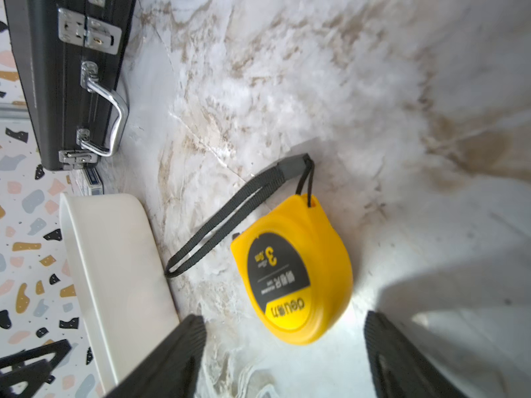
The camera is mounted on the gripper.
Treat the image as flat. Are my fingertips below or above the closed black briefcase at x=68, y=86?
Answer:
below
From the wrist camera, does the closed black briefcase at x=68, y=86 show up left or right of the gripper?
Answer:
left
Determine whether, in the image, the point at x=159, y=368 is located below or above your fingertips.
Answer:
below
